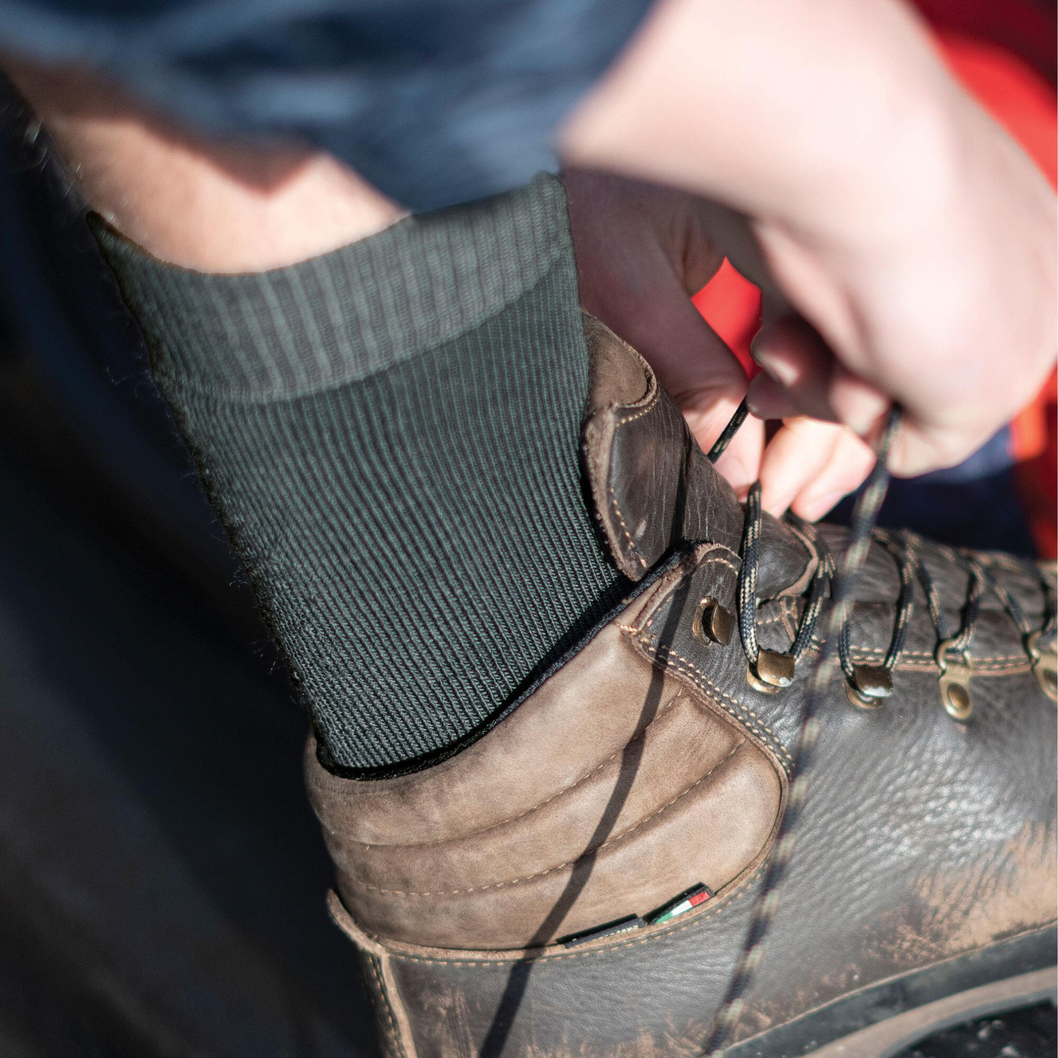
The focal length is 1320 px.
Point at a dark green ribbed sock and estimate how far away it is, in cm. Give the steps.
Pixel: (394, 460)
Endpoints: (348, 248), (458, 744)
Apparent size = sqrt((458 - 348)^2 + (744 - 248)^2) = 508 px
Real size ≈ 12.3 cm
Depth = focal length * real size / apparent size = 1320 * 12.3 / 508 = 32.0 cm
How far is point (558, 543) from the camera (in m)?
0.347
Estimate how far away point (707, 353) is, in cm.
44.1
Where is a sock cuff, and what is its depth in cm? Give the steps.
Pixel: (338, 299)
Endpoints: (148, 341), (571, 244)
Apparent size = sqrt((571 - 148)^2 + (341 - 244)^2) = 434 px
Real size ≈ 9.6 cm
Depth = focal length * real size / apparent size = 1320 * 9.6 / 434 = 29.2 cm
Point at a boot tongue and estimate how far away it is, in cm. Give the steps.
Pixel: (661, 474)
Endpoints: (585, 313), (760, 596)
Apparent size = sqrt((760 - 585)^2 + (596 - 313)^2) = 333 px
Real size ≈ 8.8 cm
Depth = focal length * real size / apparent size = 1320 * 8.8 / 333 = 34.9 cm
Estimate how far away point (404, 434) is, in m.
0.312
